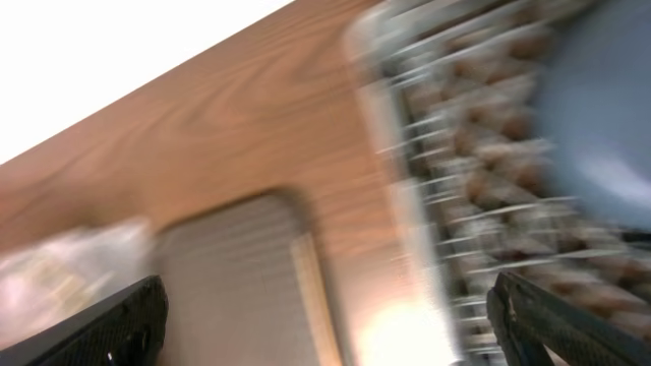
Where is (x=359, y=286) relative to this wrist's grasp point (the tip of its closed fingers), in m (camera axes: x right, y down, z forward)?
(0.046, 0.096, 0.317)

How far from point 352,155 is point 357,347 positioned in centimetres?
24.1

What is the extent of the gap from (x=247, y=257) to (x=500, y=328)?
1.406ft

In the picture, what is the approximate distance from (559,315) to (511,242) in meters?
0.30

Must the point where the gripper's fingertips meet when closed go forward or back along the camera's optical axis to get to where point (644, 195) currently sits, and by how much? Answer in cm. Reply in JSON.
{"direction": "forward", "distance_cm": 13.6}

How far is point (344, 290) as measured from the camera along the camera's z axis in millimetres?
420

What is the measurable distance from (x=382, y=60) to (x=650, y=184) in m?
0.26

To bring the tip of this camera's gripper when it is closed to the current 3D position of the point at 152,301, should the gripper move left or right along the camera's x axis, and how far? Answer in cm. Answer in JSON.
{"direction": "left", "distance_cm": 4.6}

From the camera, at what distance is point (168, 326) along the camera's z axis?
1.763 feet

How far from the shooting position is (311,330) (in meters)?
0.43

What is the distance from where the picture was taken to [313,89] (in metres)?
0.45

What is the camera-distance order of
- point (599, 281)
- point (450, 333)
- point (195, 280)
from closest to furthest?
point (599, 281) < point (450, 333) < point (195, 280)

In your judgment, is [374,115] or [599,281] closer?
[599,281]

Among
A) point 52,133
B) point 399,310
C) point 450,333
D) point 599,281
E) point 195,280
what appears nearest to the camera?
point 599,281

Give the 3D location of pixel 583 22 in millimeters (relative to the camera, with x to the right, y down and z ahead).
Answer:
(201, -122, 252)

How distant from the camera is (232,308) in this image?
48.7 cm

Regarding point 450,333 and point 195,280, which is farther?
point 195,280

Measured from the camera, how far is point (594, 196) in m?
0.25

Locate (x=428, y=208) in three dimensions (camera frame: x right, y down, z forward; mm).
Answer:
(117, 30, 363)

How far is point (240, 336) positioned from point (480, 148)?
40.9 centimetres

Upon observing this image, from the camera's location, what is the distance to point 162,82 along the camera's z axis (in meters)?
0.56

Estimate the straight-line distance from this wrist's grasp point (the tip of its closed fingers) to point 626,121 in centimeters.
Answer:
26.2

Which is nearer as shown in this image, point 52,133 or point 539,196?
point 539,196

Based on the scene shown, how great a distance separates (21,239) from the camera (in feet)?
2.36

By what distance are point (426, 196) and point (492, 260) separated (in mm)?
92

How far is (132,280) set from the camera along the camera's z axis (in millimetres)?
573

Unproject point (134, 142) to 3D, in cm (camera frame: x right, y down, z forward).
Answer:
(-33.4, -6.9, 58.3)
